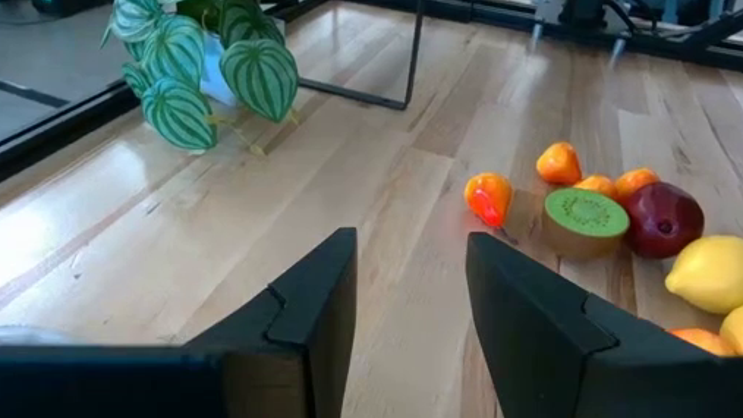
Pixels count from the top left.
Set the gripper width for the cut kiwi: how wide is it? Answer in inches.
=> 1.9 inches
I'm wondering whether the dark red apple is less wide than 0.9 inches. True or false?
=> false
